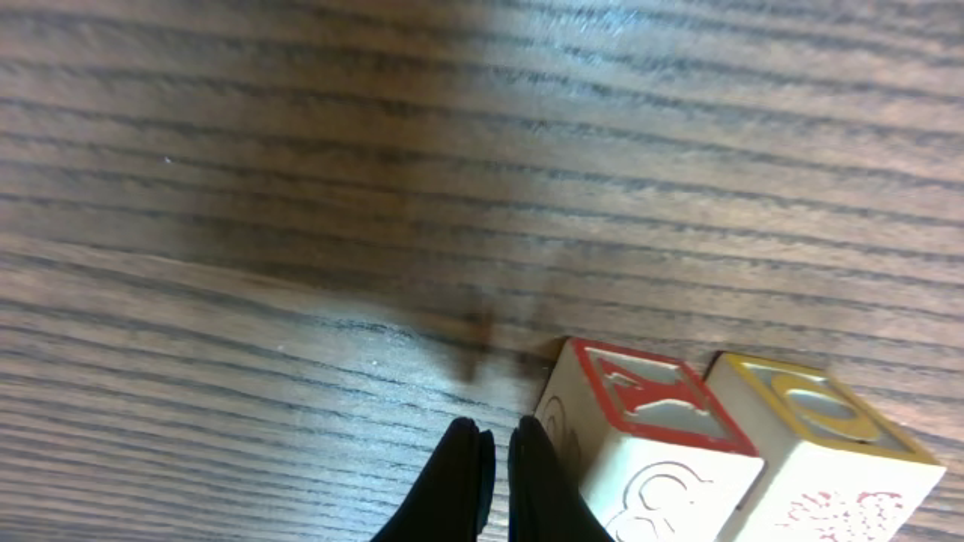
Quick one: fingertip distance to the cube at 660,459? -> 3.4cm
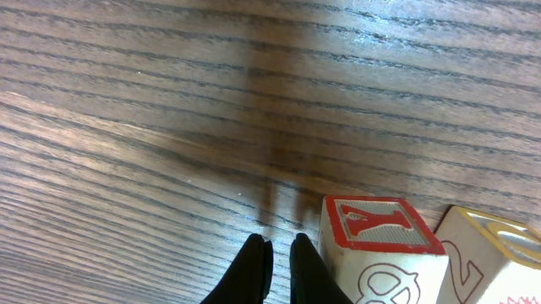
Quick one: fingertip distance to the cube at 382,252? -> 4.0cm
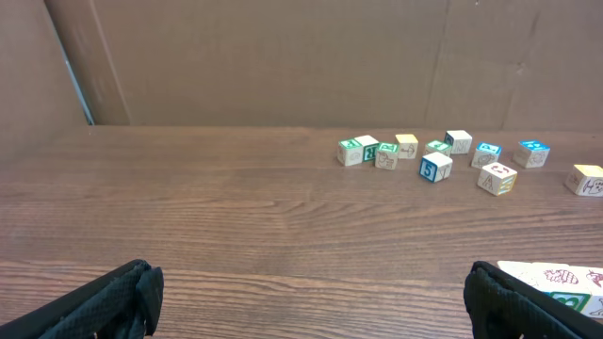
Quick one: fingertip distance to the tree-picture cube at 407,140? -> 42.4cm
